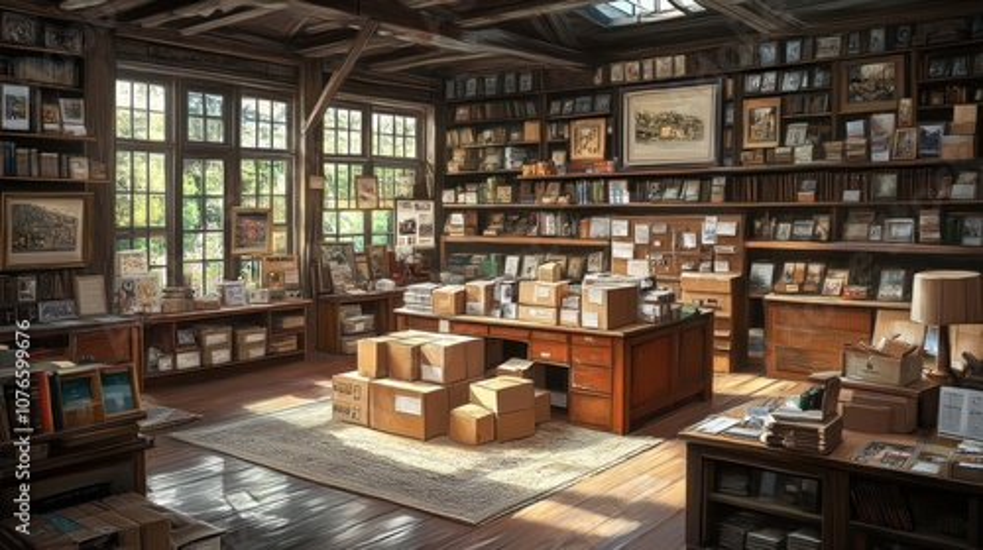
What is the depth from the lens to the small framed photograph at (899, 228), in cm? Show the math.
Opposite edges: (884, 230), (914, 230)
Real size across the line of sight ≈ 29.1 cm
Size in pixels = 914 − 884 = 30 px
Focal length ≈ 860 px
Depth = focal length × real size / size in pixels = 860 × 29.1 / 30 = 834.2 cm
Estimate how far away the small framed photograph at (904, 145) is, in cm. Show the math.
Opposite edges: (904, 127), (904, 160)
Real size across the line of sight ≈ 30.5 cm
Size in pixels = 160 − 127 = 33 px
Depth = focal length × real size / size in pixels = 860 × 30.5 / 33 = 794.8 cm
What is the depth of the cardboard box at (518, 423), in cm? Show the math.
Opposite edges: (495, 428), (535, 420)
Real size across the line of sight ≈ 29.7 cm
Size in pixels = √((535 − 495)² + (428 − 420)²) = 41 px
Depth = focal length × real size / size in pixels = 860 × 29.7 / 41 = 623.0 cm
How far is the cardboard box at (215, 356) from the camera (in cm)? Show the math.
Opposite edges: (201, 355), (232, 353)
Real size across the line of sight ≈ 29.9 cm
Size in pixels = √((232 − 201)² + (355 − 353)²) = 31 px
Depth = focal length × real size / size in pixels = 860 × 29.9 / 31 = 829.5 cm
